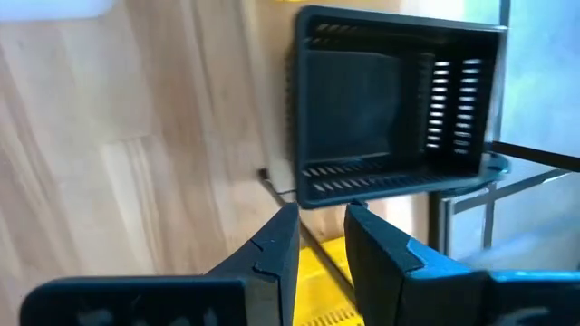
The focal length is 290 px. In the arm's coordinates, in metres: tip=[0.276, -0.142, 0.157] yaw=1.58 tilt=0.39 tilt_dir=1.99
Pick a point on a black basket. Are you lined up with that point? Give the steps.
Black basket: at (399, 114)
Spot straight below the gripper: (240, 148)
Offset right in the image ≈ 0.136 m
Offset up in the image ≈ 0.031 m
Image right, in the arm's axes = (cos(yaw), sin(yaw)) = (cos(1.58), sin(1.58)) = (-0.009, 1.000)
Image up, in the arm's axes = (-sin(yaw), cos(yaw)) = (-1.000, -0.009)
Move = offset right * image right + offset up * image up = 0.136 * (-0.009, 1.000) + 0.031 * (-1.000, -0.009) = (-0.032, 0.136) m
Target = tip + move = (0.276, -0.142) + (-0.032, 0.136) = (0.244, -0.006) m
Length of the move = sqrt((-0.032)^2 + 0.136^2) = 0.140 m
Lined up (within 0.02 m)? 0.140 >= 0.02, so no
